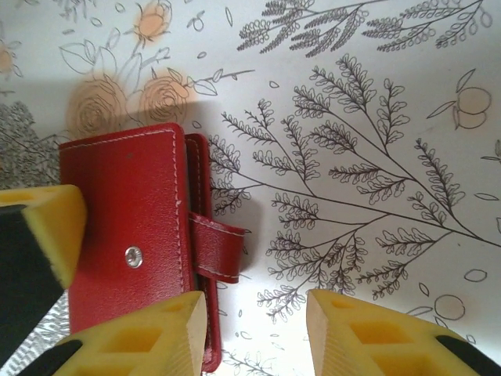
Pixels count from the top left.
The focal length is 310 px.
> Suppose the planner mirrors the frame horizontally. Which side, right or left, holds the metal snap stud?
right
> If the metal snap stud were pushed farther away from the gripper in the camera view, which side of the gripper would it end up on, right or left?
left
